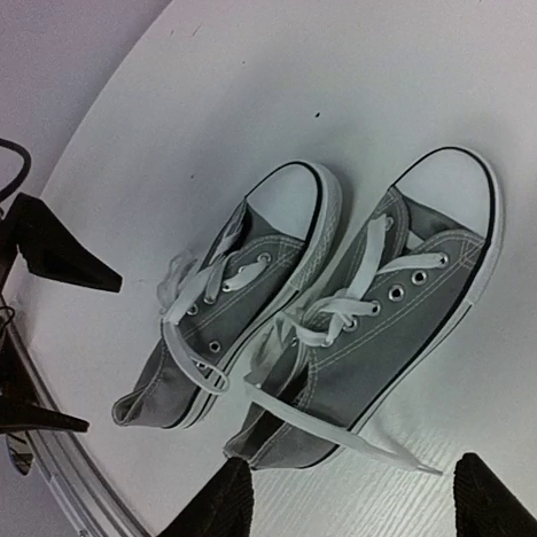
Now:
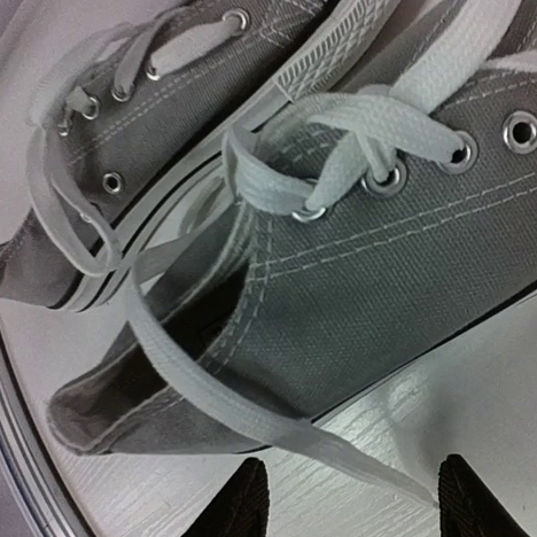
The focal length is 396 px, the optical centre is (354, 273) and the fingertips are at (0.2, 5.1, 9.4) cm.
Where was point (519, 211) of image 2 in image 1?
[403, 322]
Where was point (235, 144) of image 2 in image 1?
[293, 322]
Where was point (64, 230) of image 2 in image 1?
[198, 374]
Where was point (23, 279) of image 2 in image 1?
[156, 410]
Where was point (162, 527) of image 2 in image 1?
out of view
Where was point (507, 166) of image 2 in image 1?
[394, 307]
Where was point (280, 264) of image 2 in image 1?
[321, 364]
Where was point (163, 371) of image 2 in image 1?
[283, 418]
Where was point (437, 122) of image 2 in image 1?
[364, 301]
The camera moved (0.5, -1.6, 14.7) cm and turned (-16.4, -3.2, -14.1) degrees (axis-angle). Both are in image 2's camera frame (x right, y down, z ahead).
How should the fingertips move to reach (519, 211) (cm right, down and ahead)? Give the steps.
In image 1: (403, 322)
Lens distortion: too large to triangulate
Depth by eye ≈ 8.2 cm
Right of the camera ≈ 3.7 cm
Down from the camera ≈ -1.4 cm
From the fingertips = (right, down, depth) - fingertips = (3.7, -1.4, 8.2) - (0.2, 5.1, 9.4) = (3.5, -6.5, -1.2) cm
Between the fingers? no
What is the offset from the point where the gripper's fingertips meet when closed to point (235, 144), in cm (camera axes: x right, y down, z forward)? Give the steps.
In image 1: (293, 322)
Lens distortion: significant, but it mostly cancels in the depth
Without the rotation = (293, 322) rotated by (16.4, 3.2, 14.1) degrees = (319, 195)
Shift in x = 319 - 235 = 84 px
Pixels from centre = 319 - 354 = -35 px
Depth = (focal length · move right - pixels from centre · move ahead) / shift = (396 · 0.5 - (-35) · 14.7) / 84 = (198 - (-514.5)) / 84 = 712.5 / 84 = 8.5 cm
Right of the camera ≈ -2.7 cm
Down from the camera ≈ -3.0 cm
From the fingertips = (right, down, depth) - fingertips = (-2.7, -3.0, 8.5) - (0.2, 5.1, 9.4) = (-2.9, -8.1, -0.9) cm
Between the fingers? no
